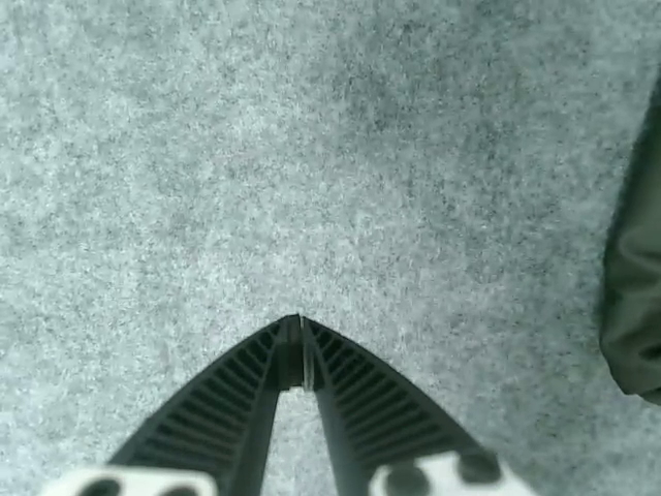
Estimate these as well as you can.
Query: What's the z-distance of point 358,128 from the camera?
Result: 18.9 cm.
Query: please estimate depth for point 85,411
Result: 22.5 cm.
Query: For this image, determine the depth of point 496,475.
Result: 7.4 cm.
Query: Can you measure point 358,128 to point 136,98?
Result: 8.9 cm.
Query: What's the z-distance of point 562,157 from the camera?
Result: 19.1 cm.
